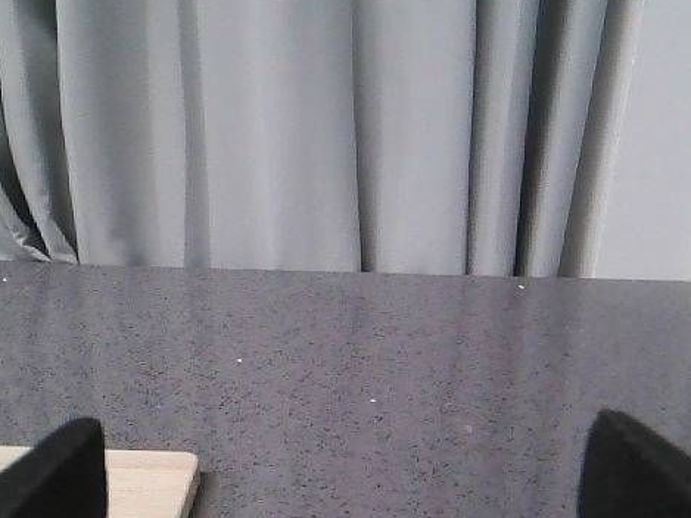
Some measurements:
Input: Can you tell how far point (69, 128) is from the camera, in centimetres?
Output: roughly 69.6cm
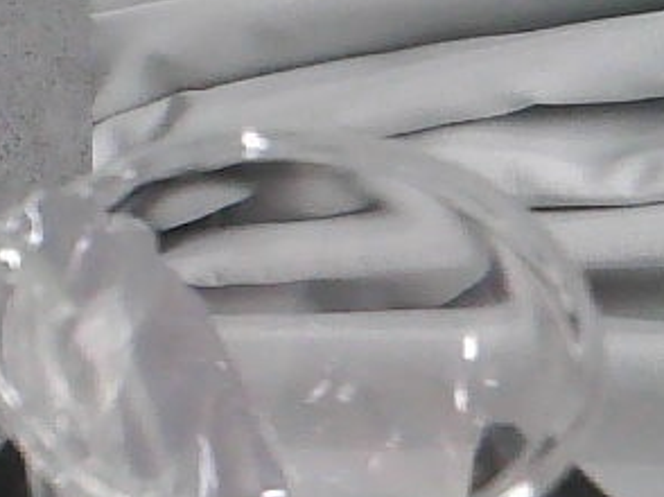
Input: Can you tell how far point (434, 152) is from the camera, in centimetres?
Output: roughly 56.7cm
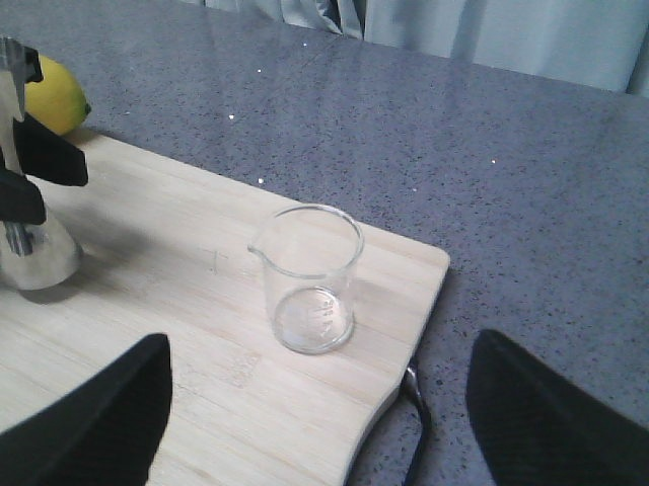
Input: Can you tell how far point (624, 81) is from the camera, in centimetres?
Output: roughly 51.9cm
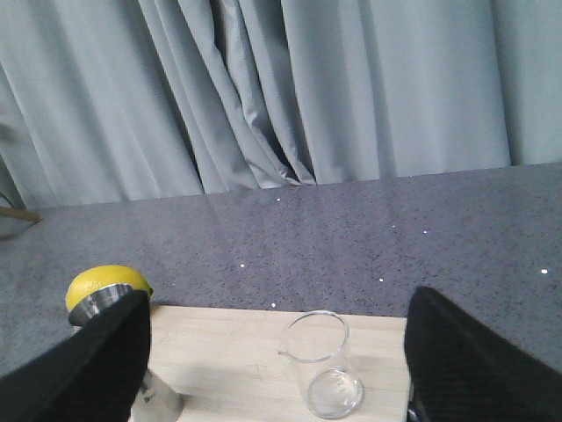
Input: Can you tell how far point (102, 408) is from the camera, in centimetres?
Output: roughly 8.5cm
